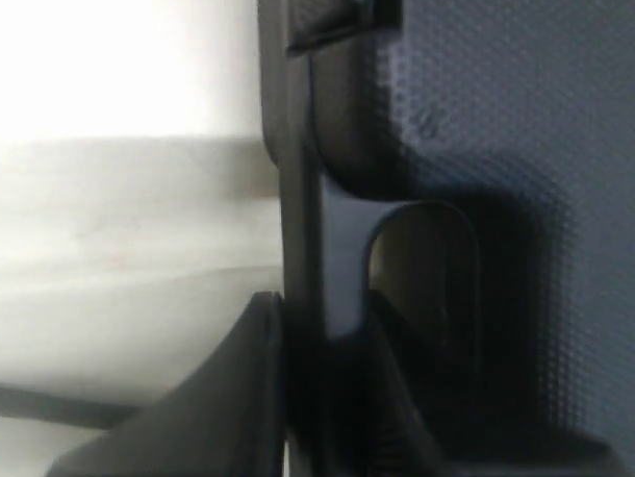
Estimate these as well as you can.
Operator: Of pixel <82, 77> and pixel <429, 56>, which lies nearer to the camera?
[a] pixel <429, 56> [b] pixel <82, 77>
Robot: [a]
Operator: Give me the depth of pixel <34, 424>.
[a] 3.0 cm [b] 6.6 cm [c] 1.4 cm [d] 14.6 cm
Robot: [d]
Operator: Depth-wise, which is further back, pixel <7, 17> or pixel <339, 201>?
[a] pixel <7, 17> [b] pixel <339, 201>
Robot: [a]
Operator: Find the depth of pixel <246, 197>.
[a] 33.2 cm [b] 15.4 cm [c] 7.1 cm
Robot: [b]
